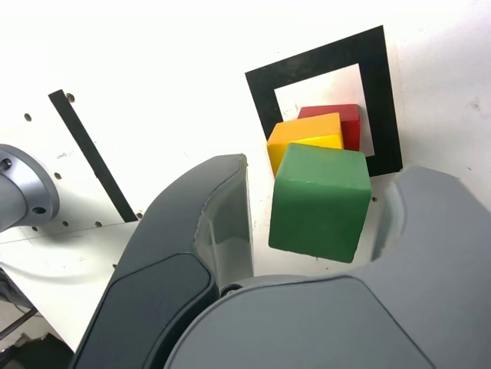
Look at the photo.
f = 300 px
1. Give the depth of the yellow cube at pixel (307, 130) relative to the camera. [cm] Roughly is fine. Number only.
17
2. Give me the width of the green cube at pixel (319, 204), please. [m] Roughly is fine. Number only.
0.04
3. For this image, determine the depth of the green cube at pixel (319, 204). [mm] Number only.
126
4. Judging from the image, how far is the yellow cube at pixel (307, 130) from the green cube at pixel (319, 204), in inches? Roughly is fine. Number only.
2
